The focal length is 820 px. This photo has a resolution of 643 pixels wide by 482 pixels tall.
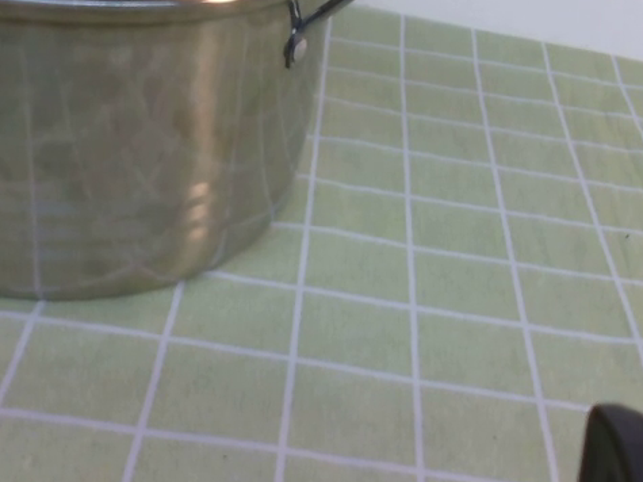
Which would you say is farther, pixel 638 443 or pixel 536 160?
pixel 536 160

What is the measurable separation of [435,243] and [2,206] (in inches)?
7.94

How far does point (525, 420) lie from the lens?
32.4 centimetres

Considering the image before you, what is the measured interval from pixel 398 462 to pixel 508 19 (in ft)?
1.234

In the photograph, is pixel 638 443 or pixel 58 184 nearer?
pixel 638 443

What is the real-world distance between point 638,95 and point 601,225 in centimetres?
14.9

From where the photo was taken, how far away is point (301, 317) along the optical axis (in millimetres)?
343

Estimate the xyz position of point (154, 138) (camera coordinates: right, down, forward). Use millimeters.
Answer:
(-57, -35, 281)

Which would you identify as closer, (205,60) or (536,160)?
(205,60)

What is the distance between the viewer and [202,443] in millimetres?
291

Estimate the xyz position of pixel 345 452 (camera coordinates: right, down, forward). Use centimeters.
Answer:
(0.9, 7.7, 29.9)

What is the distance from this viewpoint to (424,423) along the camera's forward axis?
315 millimetres

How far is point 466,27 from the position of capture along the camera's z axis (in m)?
0.565

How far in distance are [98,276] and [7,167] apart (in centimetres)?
6.2

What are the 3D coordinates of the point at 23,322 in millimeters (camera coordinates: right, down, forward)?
(-114, 31, 315)

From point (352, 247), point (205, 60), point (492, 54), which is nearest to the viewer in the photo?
point (205, 60)

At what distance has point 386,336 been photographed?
0.345m

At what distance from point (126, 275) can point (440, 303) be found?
13.7 cm

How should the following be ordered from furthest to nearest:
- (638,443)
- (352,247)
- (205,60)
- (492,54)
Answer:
(492,54) > (352,247) > (205,60) > (638,443)

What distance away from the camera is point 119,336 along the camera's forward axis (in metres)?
0.319

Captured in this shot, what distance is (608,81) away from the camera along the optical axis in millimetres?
541

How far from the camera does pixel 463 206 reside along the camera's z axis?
420 mm

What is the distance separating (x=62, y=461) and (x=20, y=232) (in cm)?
8.1
